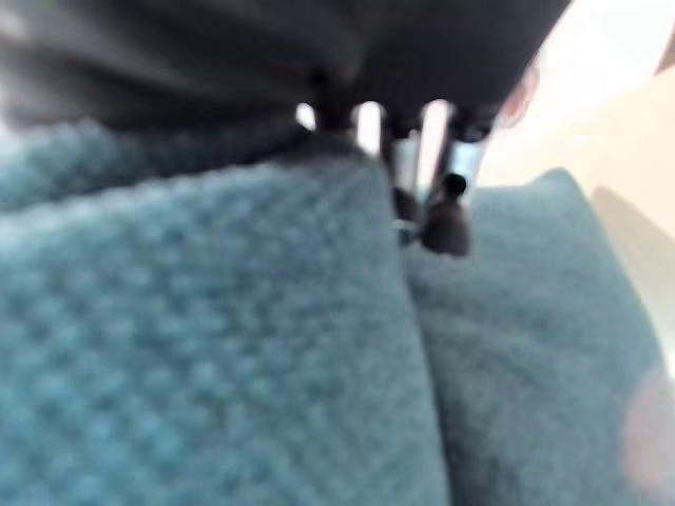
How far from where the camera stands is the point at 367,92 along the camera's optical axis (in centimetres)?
7.1

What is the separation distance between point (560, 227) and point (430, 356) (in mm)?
123

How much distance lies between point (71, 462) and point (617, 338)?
18.4cm

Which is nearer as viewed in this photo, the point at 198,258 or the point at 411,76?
the point at 198,258

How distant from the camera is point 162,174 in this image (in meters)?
0.051

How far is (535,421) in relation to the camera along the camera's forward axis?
10.6cm

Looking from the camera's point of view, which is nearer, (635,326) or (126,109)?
(126,109)

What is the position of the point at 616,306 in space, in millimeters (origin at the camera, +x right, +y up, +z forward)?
(135, -19, 148)

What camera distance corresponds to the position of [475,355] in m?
0.102

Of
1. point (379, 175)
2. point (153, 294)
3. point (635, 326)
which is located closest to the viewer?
point (153, 294)

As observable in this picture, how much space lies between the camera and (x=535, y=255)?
0.475 ft

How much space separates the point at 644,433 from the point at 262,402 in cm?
17.9

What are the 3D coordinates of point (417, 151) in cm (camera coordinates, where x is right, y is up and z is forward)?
(2.7, 3.4, 9.6)

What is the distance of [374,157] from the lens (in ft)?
0.221

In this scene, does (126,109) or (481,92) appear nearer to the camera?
(126,109)

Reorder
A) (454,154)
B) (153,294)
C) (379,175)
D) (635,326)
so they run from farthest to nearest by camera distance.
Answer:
(635,326)
(454,154)
(379,175)
(153,294)

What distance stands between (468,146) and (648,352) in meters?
0.134

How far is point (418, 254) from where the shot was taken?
0.122 meters

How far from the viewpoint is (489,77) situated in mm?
70

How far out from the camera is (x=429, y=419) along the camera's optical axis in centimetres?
6.6

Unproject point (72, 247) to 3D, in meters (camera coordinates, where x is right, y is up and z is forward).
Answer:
(-0.031, 0.002, 0.039)

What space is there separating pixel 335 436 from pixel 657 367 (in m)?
0.168

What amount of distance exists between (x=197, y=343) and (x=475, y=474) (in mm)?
92
